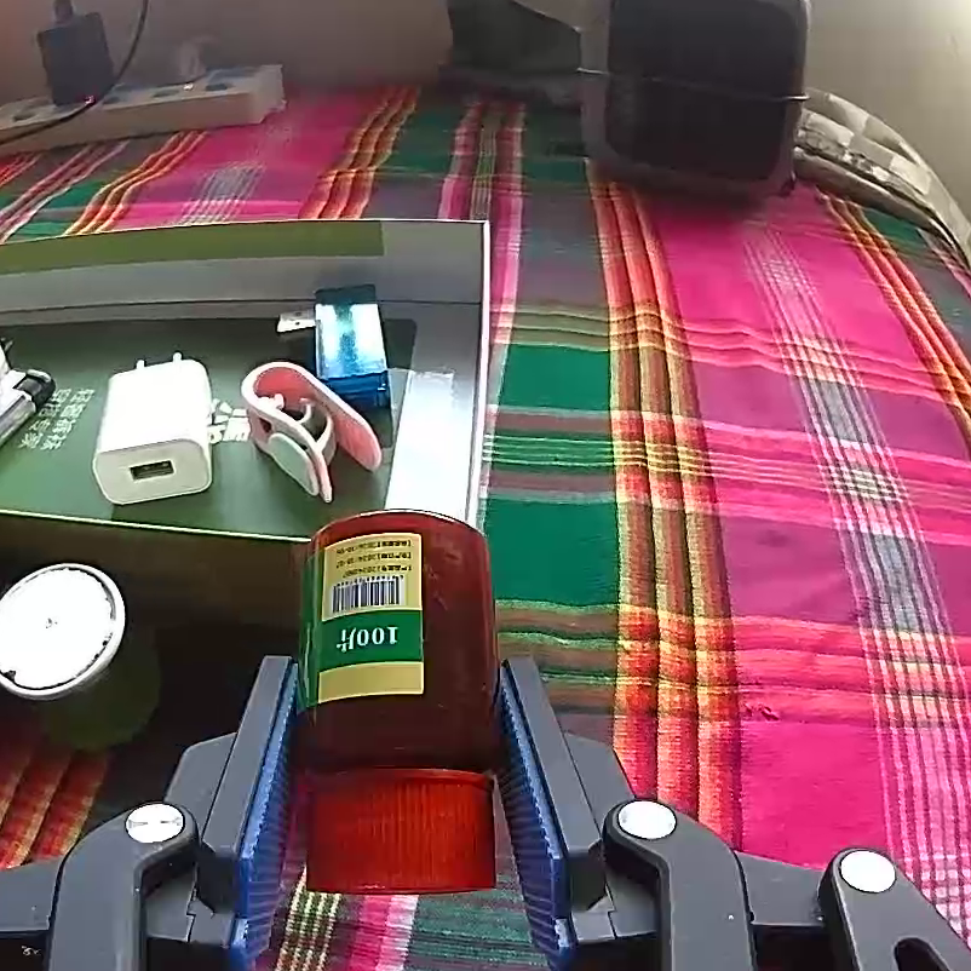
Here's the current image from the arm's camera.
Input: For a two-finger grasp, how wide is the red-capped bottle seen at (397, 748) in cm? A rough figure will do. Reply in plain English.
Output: The real width of the red-capped bottle seen at (397, 748) is roughly 3 cm.
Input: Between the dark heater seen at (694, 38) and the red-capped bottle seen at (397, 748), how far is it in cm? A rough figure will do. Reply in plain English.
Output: The Euclidean distance from the red-capped bottle seen at (397, 748) to the dark heater seen at (694, 38) measures 35 cm.
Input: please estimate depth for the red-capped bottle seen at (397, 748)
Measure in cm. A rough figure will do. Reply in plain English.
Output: The camera's distance to the red-capped bottle seen at (397, 748) comes out to 9 cm.
